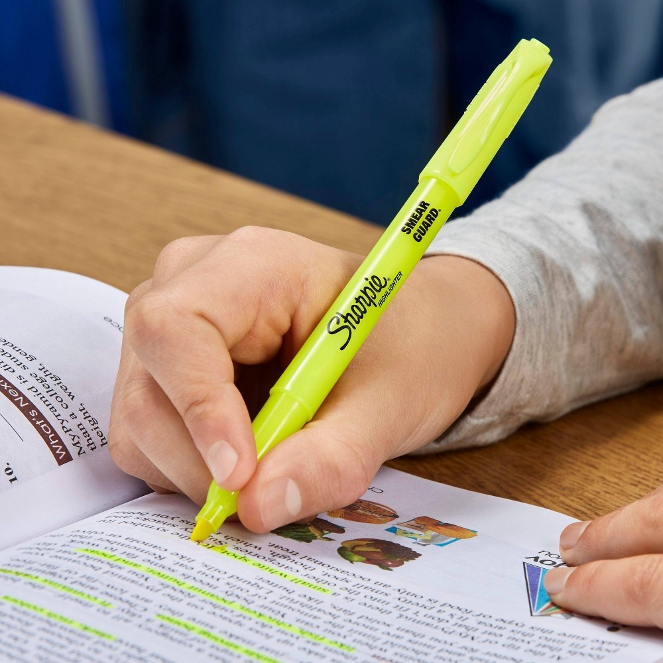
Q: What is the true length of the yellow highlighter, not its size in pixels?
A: 6 in
